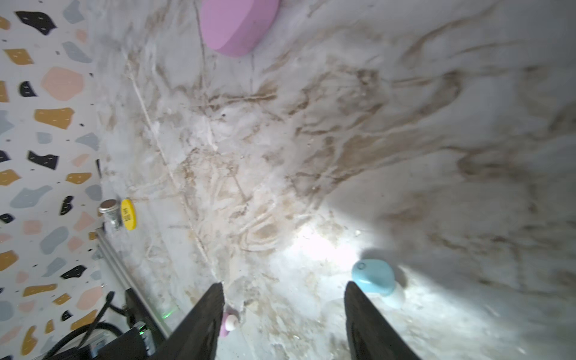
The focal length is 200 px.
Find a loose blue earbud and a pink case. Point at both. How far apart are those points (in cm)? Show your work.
Loose blue earbud: at (372, 275), depth ~ 10.9 cm
Pink case: at (238, 25), depth ~ 12.2 cm
Gap across the image ~ 15.6 cm
Depth gap = 12.2 - 10.9 = 1.3 cm
Straight-line distance = sqrt(gap across the image**2 + depth gap**2) = sqrt(15.6**2 + 1.3**2) = 15.7 cm
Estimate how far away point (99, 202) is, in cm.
49.3
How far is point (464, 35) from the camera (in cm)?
8.3
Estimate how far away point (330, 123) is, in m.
0.121
